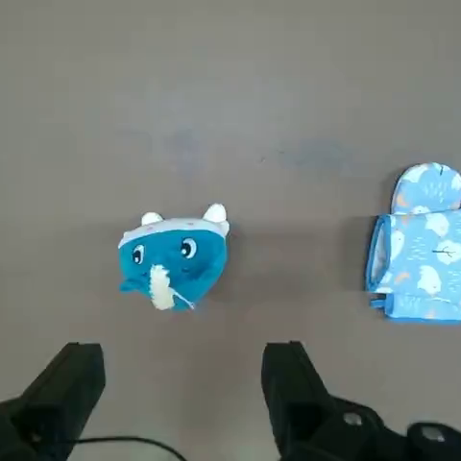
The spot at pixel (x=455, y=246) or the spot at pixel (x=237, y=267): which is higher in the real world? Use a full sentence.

Of the spot at pixel (x=455, y=246) and the spot at pixel (x=237, y=267), the spot at pixel (x=455, y=246) is higher.

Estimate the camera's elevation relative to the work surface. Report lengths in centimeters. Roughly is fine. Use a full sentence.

The camera is 60 cm above the work surface.

